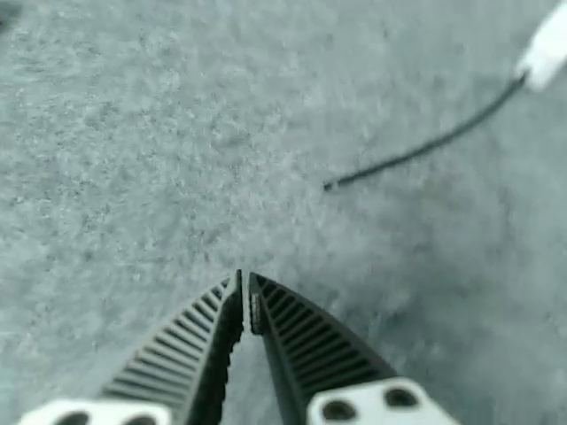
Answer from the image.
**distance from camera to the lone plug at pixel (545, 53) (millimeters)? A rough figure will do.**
204mm

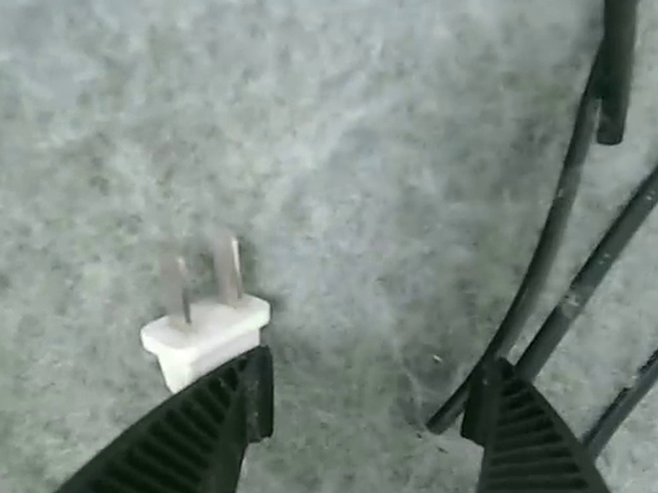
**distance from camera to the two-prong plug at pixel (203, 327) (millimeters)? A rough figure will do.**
122mm

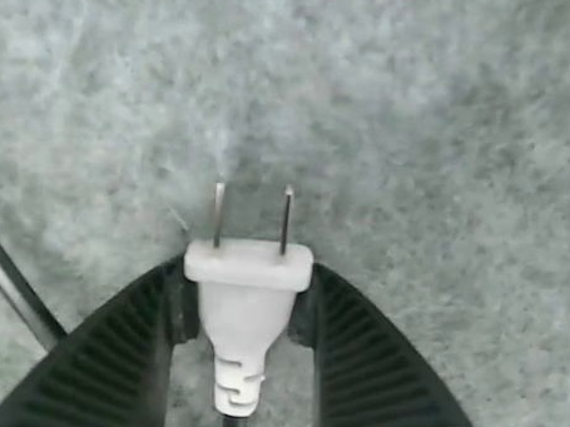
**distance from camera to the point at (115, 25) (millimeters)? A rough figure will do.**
107mm

